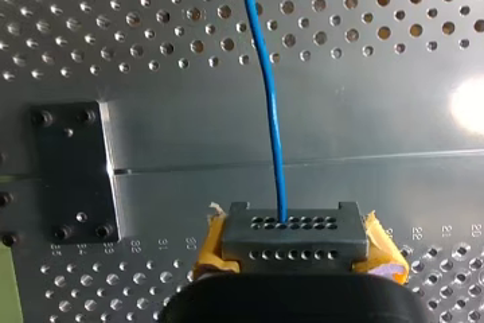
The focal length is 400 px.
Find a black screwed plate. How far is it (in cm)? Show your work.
Location: (66, 175)
Opposite edges: (65, 104), (80, 242)
Span in the image = √((80 - 65)² + (242 - 104)²) = 139 px
Actual span ≈ 9.6 cm
Distance = focal length · actual span / span in the image = 400 · 9.6 / 139 = 27.6 cm
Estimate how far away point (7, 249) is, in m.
0.298
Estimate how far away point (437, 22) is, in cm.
25.5
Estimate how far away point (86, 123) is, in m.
0.271
